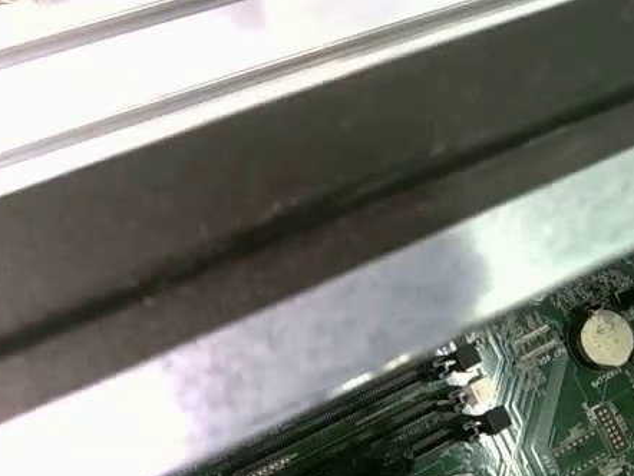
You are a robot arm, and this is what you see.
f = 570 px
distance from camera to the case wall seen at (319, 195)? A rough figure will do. 4 cm.
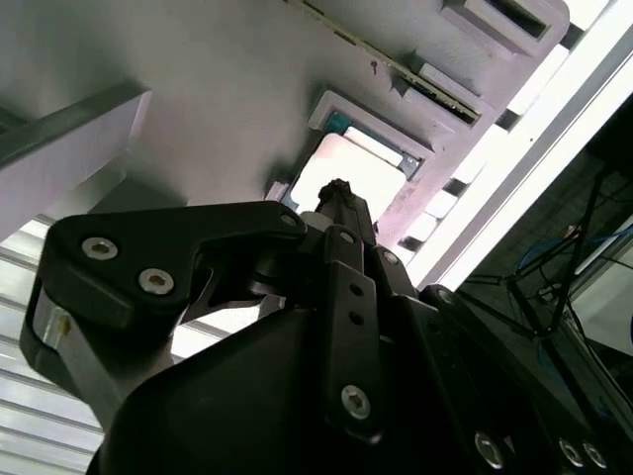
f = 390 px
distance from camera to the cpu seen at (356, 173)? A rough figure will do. 18 cm.
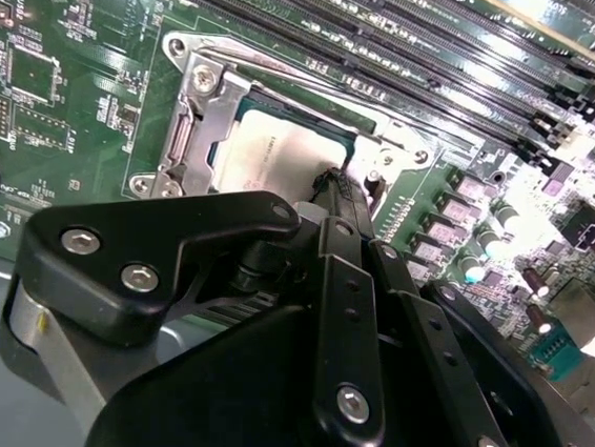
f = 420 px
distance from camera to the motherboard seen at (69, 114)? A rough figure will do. 16 cm.
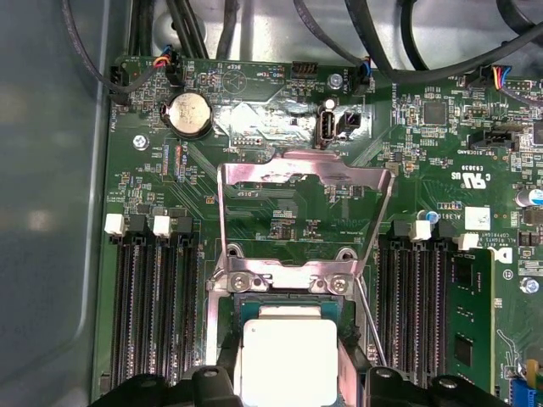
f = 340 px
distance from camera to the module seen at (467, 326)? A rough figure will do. 15 cm.
